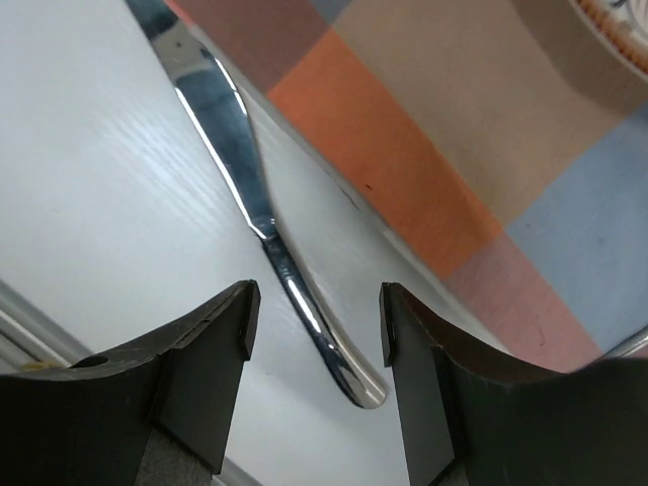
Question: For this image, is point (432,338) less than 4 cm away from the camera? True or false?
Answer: false

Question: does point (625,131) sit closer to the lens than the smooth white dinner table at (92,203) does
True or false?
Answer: true

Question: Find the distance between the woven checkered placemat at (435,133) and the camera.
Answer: 15.3 cm

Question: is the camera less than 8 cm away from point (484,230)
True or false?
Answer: false

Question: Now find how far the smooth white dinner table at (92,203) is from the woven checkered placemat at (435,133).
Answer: 15.2 cm

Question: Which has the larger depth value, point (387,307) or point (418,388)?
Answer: point (387,307)

